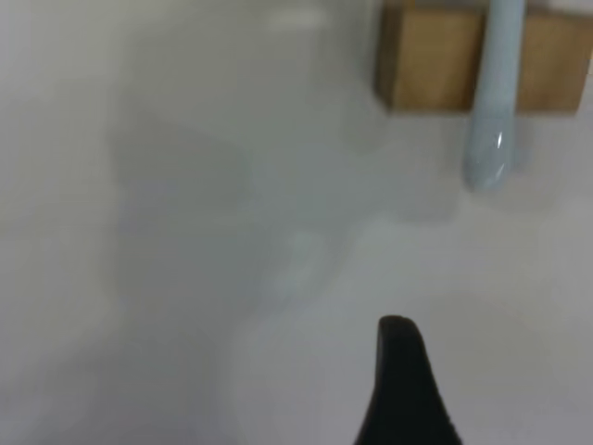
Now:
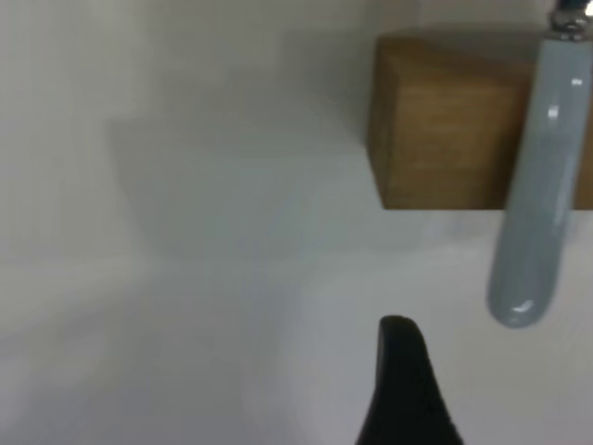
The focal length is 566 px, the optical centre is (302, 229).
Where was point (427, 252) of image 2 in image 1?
[418, 183]
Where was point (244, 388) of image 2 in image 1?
[272, 315]
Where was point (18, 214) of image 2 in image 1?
[112, 147]
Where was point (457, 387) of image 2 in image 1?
[445, 314]
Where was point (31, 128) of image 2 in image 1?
[134, 75]
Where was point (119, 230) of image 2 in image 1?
[187, 162]
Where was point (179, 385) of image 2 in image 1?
[219, 311]
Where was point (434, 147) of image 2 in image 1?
[426, 63]
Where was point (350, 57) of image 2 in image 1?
[363, 24]
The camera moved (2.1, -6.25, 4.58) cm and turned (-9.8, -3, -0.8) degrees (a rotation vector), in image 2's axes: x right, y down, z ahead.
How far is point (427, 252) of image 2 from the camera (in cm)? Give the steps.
In image 1: (418, 183)
Lens distortion: small
With the camera's turn undone = (418, 183) rotated by (9.8, 3, 0.8) degrees = (455, 84)
Parallax in y = 84 − 252 = -168 px
Pixels from centre = 84 − 229 = -145 px
Depth = (focal length × move down − pixels from centre × move ahead) ÷ parallax = (566 × (-6.25) − (-145) × 4.58) ÷ (-168) = (-3537.5 − (-664.1)) ÷ (-168) = -2873.4 ÷ (-168) = 17.1 cm
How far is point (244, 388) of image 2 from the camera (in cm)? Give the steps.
In image 1: (272, 315)
Lens distortion: small
With the camera's turn undone = (272, 315) rotated by (9.8, 3, 0.8) degrees = (301, 217)
Parallax in y = 217 − 388 = -171 px
Pixels from centre = 217 − 229 = -12 px
Depth = (focal length × move down − pixels from centre × move ahead) ÷ parallax = (566 × (-6.25) − (-12) × 4.58) ÷ (-171) = (-3537.5 − (-54.96)) ÷ (-171) = -3482.54 ÷ (-171) = 20.4 cm
